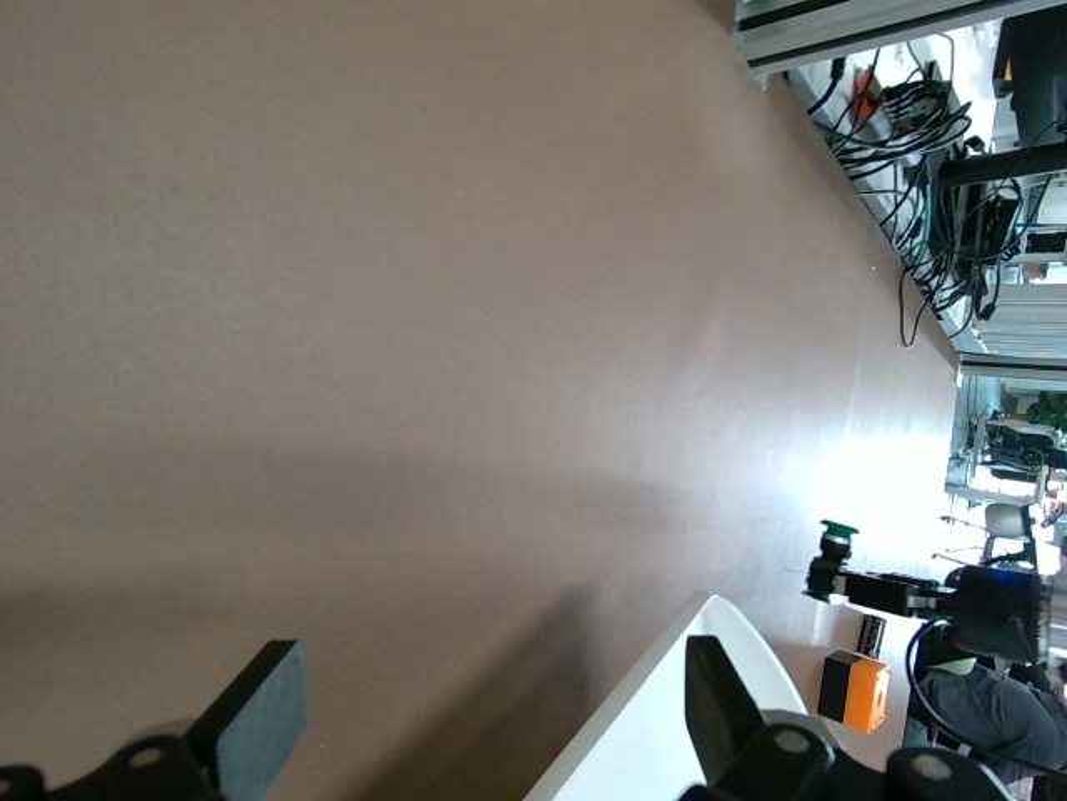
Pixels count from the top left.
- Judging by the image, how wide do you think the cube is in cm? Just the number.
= 8.0
